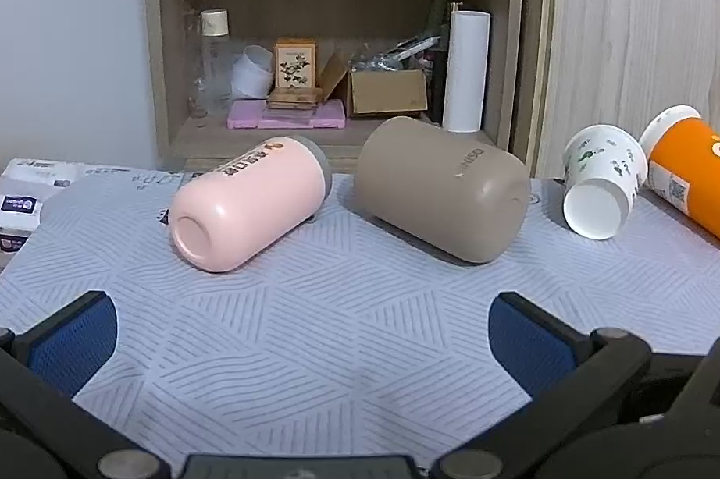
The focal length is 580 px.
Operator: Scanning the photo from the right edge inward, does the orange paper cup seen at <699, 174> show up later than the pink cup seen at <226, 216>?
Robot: No
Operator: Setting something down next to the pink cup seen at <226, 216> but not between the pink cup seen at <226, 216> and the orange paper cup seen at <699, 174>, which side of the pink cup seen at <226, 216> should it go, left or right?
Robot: Left
